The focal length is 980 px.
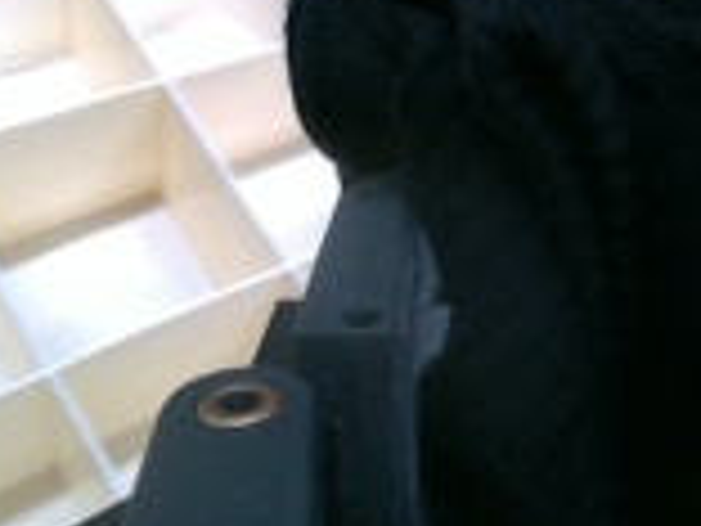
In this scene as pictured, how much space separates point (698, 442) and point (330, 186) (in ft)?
0.75

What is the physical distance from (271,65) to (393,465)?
212mm

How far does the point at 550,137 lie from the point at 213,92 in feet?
0.67

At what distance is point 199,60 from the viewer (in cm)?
32.4

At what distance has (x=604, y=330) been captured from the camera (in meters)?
0.08

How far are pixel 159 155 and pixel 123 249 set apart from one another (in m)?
0.03

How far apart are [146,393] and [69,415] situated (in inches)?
1.42

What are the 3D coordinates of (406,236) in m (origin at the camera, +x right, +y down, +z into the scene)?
(0.005, -0.002, 0.086)

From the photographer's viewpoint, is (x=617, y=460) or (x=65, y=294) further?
(x=65, y=294)

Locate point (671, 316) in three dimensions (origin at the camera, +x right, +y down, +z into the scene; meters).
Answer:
(0.027, 0.005, 0.081)

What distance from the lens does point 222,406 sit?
73 mm

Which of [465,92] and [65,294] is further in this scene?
[65,294]

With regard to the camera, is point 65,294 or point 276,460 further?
point 65,294

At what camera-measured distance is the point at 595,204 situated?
0.256 ft

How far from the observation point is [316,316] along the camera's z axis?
0.251 ft

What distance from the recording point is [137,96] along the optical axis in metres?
0.25

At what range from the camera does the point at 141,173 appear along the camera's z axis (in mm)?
281

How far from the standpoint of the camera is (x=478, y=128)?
0.08 meters

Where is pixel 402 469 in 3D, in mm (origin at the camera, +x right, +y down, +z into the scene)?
(4, 16, 76)

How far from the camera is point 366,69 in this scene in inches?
3.52
